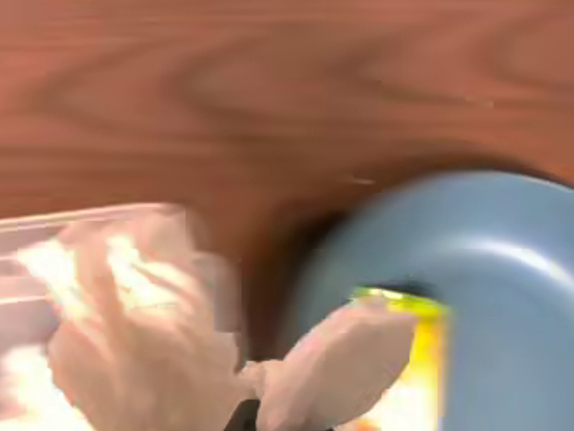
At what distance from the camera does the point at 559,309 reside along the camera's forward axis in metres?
0.310

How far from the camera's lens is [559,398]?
0.297m

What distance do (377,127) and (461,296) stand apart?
0.379 ft

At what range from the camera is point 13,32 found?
38.2 centimetres

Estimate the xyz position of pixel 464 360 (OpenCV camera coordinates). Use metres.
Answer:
(0.095, 0.077, 0.304)

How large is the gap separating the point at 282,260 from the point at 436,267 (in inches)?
3.40

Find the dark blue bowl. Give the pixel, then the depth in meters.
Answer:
[567,353], 0.304 meters

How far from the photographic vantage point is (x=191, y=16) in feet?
1.267

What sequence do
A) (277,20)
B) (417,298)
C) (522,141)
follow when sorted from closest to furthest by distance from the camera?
1. (417,298)
2. (522,141)
3. (277,20)

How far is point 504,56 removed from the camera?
0.375m

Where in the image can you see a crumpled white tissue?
[322,372]

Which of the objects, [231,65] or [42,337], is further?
[231,65]

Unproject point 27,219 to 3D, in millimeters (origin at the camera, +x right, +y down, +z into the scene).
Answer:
(-155, 3, 334)

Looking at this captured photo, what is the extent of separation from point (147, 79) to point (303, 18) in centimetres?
11.2

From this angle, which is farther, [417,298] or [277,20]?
[277,20]

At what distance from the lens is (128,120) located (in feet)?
1.178

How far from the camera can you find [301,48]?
378mm

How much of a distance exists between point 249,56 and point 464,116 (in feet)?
0.469

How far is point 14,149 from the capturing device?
1.155 feet
